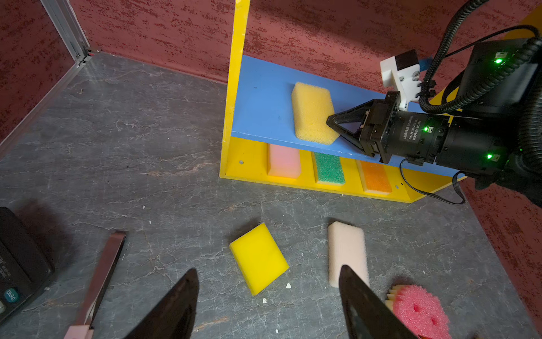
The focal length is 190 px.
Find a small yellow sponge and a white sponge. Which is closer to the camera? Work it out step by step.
Small yellow sponge: pixel (311, 98), depth ≈ 34.2 cm
White sponge: pixel (345, 236), depth ≈ 39.0 cm
Depths: 34.2 < 39.0
Closer: small yellow sponge
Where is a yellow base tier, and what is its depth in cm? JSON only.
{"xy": [247, 152], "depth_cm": 44.5}
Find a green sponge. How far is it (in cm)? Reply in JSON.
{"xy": [328, 168], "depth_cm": 45.9}
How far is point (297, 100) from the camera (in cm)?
33.9
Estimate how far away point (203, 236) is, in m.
0.345
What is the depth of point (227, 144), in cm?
32.1
